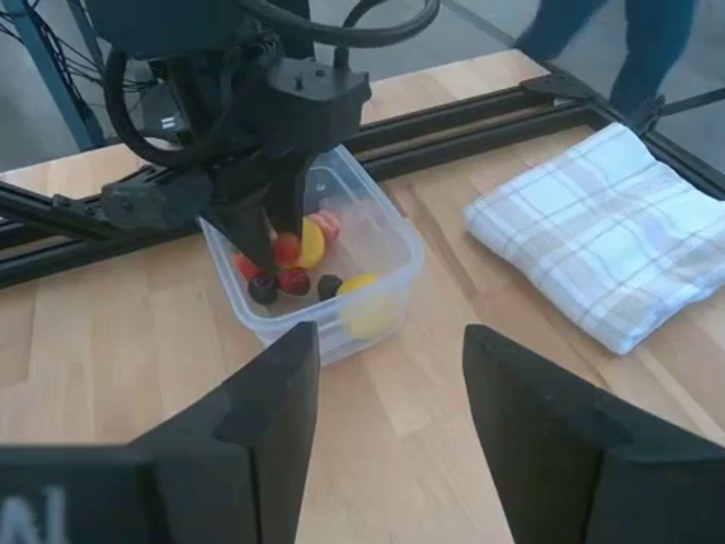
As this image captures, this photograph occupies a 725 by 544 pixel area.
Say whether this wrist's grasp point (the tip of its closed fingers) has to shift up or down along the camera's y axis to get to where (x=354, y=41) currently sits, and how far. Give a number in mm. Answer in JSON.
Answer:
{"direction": "up", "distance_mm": 120}

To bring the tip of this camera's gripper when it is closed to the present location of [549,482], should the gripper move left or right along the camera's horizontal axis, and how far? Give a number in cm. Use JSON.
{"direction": "right", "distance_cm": 1.8}

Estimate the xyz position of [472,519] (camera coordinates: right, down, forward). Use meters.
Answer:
(0.062, 0.140, 0.279)

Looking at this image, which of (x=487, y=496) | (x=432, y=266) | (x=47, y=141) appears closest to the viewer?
(x=487, y=496)

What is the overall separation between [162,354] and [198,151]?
0.180 m

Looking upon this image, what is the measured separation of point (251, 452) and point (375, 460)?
26.4cm

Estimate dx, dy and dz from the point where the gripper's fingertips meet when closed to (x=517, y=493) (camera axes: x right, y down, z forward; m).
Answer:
(0.016, 0.018, -0.029)

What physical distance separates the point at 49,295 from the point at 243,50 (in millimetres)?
298

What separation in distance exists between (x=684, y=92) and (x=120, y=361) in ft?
8.330

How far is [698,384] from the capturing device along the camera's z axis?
1.069 feet

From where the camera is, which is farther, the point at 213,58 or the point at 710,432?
the point at 710,432

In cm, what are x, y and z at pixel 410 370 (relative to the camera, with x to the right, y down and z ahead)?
(3.3, 6.9, 34.6)

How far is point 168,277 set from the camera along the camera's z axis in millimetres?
418

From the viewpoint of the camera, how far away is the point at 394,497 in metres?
0.289

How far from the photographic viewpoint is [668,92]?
216.0 cm

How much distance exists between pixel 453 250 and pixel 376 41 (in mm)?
227

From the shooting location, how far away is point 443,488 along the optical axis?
11.46 inches

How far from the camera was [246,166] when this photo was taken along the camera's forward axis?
27.7 cm

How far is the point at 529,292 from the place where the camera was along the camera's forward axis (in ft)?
1.264

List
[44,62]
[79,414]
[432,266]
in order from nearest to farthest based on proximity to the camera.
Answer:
[79,414], [432,266], [44,62]

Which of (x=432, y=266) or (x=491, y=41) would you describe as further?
(x=491, y=41)

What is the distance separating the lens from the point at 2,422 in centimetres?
33.4

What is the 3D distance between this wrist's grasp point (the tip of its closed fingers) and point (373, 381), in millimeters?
239

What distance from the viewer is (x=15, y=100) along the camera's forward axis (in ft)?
7.242

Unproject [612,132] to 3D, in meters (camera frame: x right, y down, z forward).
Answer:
(0.218, -0.122, 0.431)

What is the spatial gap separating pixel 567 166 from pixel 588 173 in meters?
0.018
